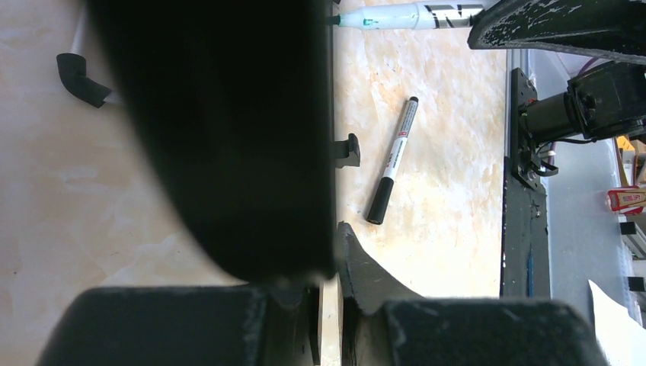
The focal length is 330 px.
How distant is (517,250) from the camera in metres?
0.40

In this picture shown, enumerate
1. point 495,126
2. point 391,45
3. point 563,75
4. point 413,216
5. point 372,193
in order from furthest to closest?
point 563,75 → point 495,126 → point 391,45 → point 413,216 → point 372,193

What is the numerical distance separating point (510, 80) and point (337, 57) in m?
0.37

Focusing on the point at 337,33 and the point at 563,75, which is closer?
the point at 337,33

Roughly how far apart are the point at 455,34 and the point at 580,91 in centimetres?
17.1

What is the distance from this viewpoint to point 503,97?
1.570 feet

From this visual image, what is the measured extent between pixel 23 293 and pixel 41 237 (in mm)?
23

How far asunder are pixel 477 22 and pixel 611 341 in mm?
659

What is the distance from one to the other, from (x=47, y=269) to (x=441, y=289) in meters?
0.28

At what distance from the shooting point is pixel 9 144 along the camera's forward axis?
0.449ft

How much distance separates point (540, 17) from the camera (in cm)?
12.4

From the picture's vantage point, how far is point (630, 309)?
646mm

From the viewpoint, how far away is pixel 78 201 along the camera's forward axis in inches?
5.80

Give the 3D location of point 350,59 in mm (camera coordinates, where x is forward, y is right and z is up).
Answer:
(284, 19, 107)

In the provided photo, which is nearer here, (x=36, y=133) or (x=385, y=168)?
(x=36, y=133)

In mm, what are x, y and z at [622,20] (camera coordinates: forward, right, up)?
(129, 117, 64)

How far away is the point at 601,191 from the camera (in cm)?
70.4

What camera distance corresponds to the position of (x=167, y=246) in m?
0.17

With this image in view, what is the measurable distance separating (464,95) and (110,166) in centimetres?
38.1

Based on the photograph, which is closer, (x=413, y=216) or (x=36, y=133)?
(x=36, y=133)

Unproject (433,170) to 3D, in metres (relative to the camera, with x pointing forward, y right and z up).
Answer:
(0.328, 0.105, 0.013)

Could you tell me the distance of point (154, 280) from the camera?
160 millimetres

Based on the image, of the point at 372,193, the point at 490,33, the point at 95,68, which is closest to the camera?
the point at 490,33
